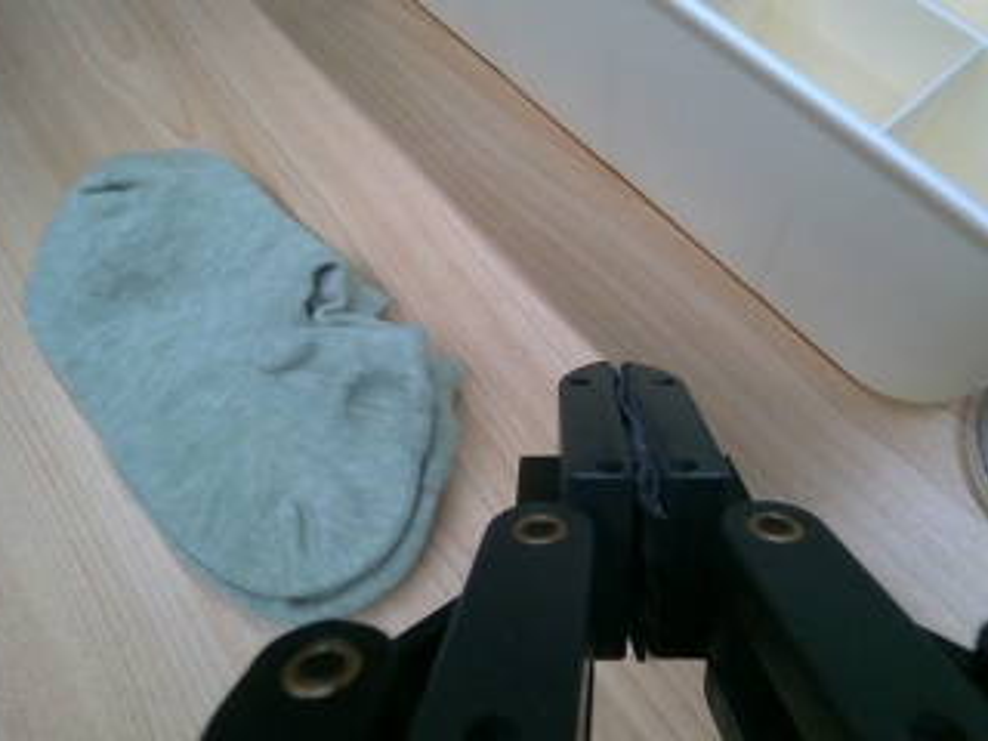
width (the sock seen at x=260, y=396): 80 mm
the sock seen at x=260, y=396 depth: 178 mm
the white divided tray seen at x=844, y=177 / the sock seen at x=260, y=396 distance: 149 mm
